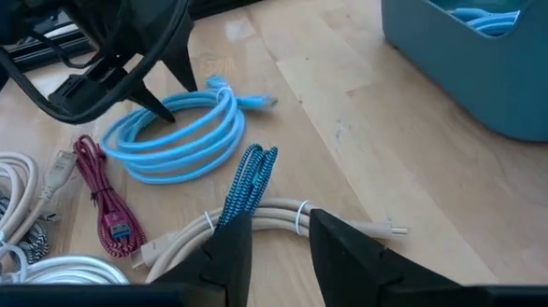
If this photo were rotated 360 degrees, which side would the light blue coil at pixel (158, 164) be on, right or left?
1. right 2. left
2
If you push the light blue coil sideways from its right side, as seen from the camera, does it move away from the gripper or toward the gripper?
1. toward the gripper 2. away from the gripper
2
